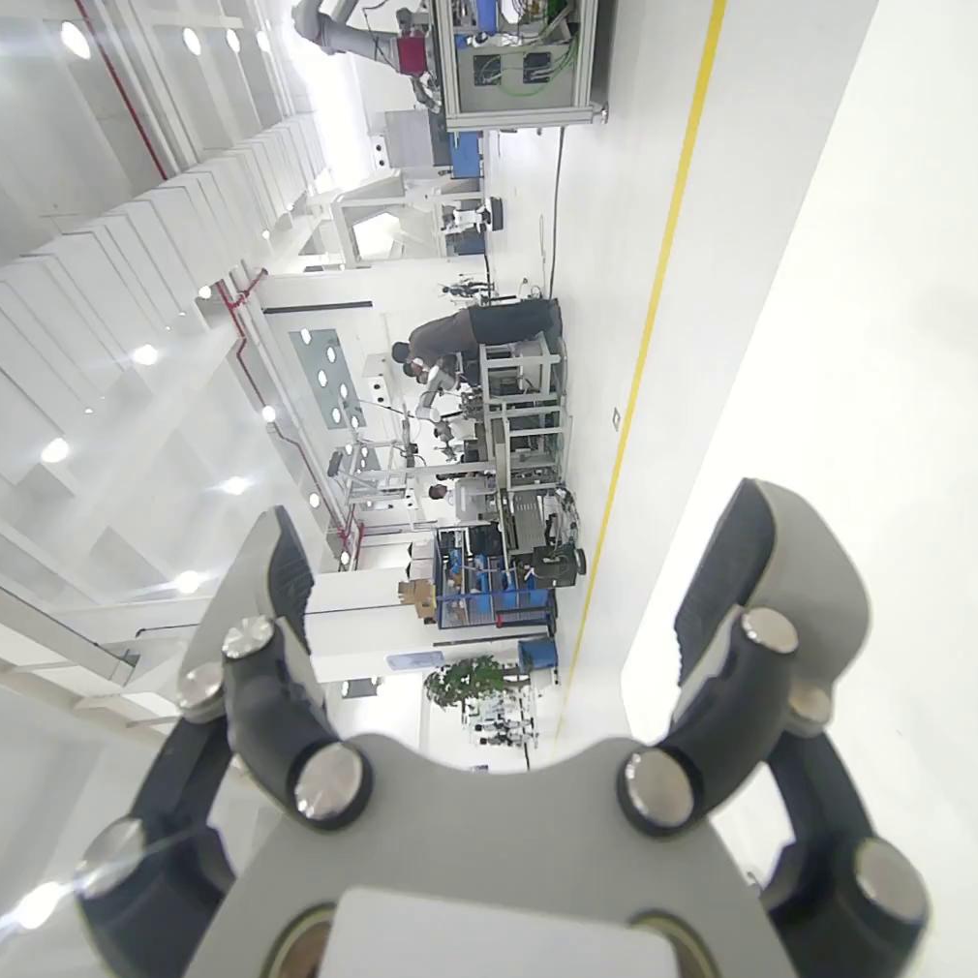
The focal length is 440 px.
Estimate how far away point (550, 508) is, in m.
4.713
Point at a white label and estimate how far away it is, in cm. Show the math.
Pixel: (403, 957)
Edges: (325, 955), (673, 955)
Size in pixels = 673 - 325 = 348 px
Real size ≈ 3.5 cm
Distance = focal length * real size / size in pixels = 440 * 3.5 / 348 = 4.4 cm
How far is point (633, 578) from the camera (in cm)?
273.7
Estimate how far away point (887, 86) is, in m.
0.229
